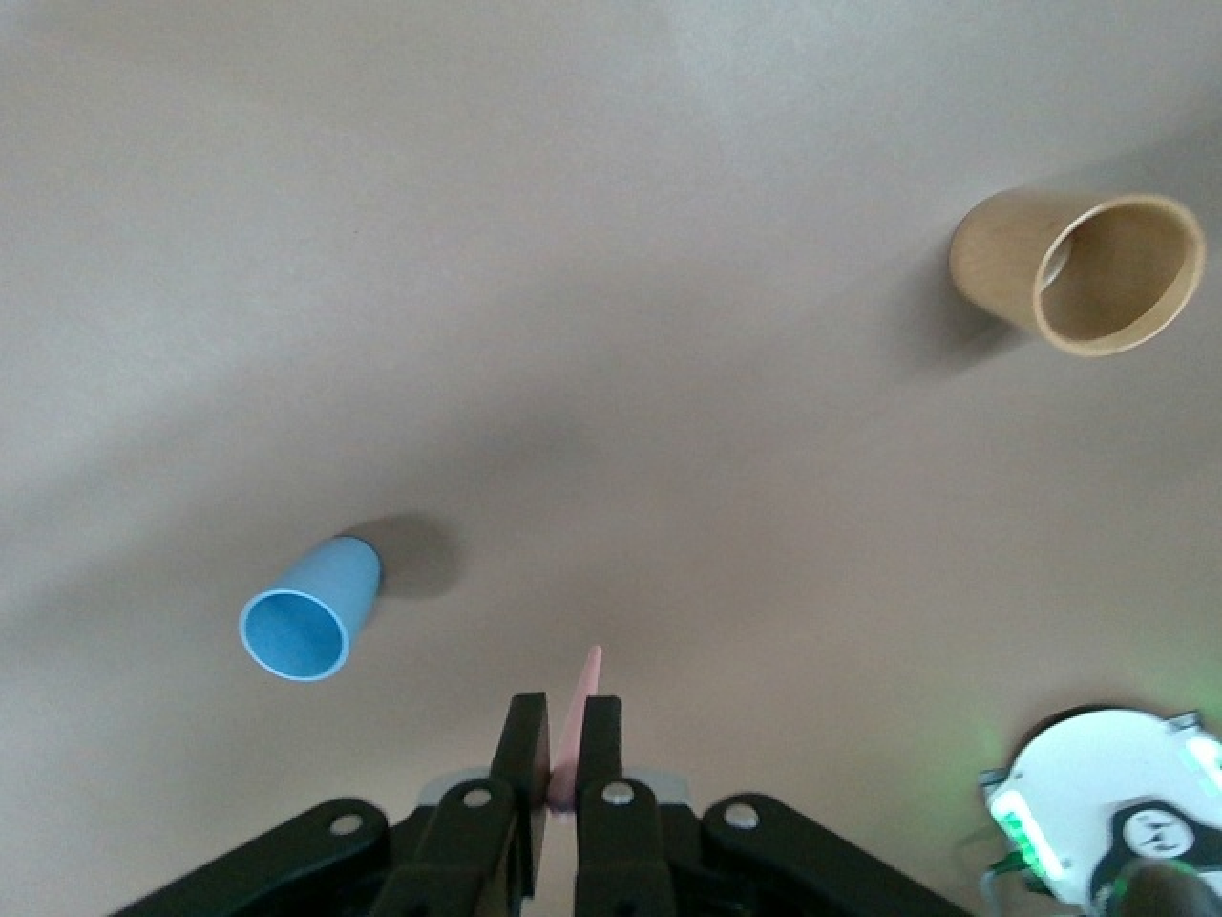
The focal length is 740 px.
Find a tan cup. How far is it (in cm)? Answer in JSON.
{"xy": [1093, 272], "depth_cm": 44.6}
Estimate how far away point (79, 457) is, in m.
0.594
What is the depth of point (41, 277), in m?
0.538
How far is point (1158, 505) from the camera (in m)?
0.555
